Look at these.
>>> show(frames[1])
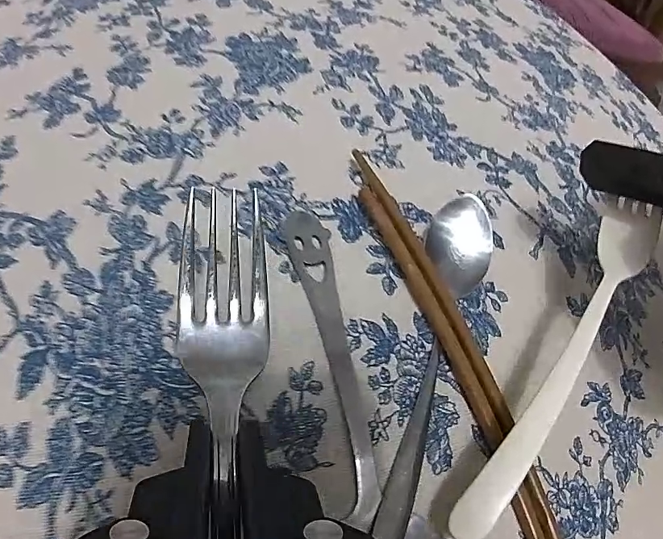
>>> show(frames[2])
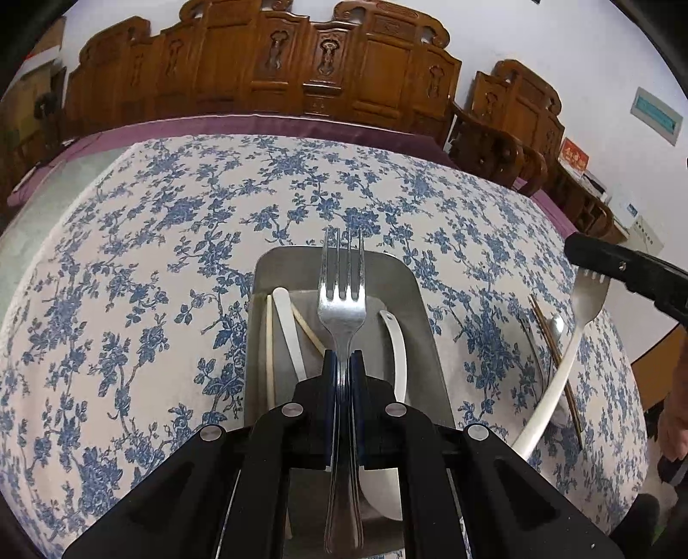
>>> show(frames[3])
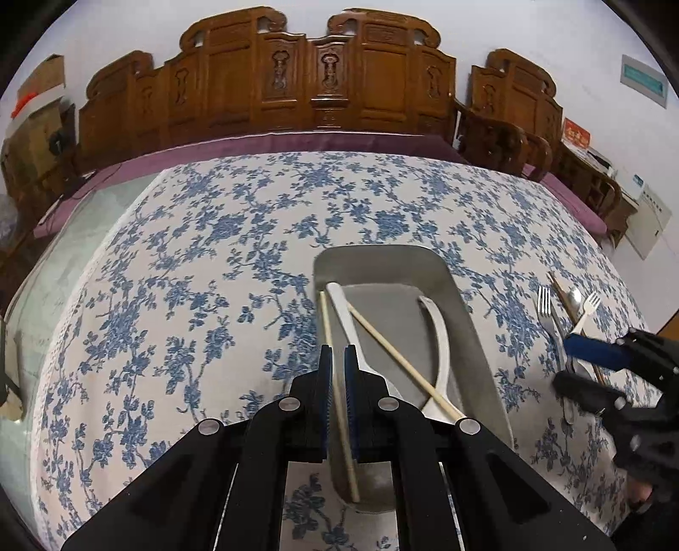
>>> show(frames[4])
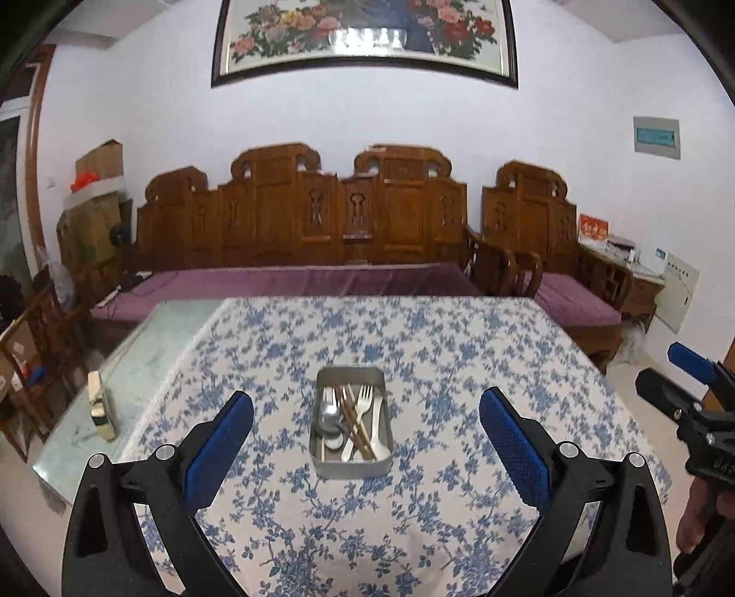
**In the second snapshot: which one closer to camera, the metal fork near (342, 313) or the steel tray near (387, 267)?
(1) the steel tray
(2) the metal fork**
2

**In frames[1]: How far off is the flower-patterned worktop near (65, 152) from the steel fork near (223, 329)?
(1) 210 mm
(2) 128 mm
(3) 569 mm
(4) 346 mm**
2

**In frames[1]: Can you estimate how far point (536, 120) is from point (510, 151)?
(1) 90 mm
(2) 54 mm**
2

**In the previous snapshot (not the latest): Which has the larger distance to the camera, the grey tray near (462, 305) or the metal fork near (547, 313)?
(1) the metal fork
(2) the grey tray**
1

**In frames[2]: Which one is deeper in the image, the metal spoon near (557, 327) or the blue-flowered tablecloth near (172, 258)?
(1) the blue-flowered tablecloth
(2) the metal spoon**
2

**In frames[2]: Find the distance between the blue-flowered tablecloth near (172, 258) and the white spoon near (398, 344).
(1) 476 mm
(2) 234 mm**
2

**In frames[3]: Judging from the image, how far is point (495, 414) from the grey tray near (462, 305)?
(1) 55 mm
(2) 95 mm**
2

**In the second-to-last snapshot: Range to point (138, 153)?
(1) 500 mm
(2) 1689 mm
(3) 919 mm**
3

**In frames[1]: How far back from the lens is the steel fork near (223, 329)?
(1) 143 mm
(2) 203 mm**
1

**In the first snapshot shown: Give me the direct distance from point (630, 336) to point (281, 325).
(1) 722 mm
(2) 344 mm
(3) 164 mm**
3

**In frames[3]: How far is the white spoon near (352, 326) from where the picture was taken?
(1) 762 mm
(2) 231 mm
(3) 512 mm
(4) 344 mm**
2

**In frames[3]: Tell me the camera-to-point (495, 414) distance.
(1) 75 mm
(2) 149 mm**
2

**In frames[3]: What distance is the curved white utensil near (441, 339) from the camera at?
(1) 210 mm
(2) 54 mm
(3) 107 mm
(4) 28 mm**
1

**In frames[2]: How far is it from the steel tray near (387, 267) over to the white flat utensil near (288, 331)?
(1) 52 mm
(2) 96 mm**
2

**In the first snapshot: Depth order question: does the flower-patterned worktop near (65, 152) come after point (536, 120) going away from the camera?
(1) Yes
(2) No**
2

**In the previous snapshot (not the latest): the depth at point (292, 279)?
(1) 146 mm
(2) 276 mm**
2

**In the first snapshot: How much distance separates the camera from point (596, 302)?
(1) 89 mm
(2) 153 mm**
2

